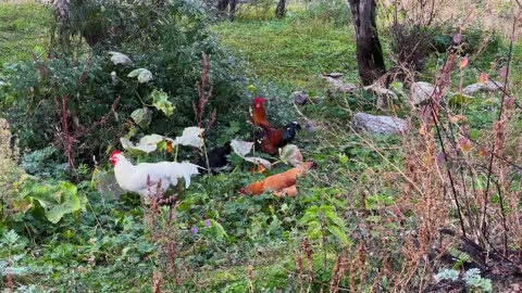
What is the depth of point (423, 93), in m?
5.875
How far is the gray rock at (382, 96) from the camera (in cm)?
676.4
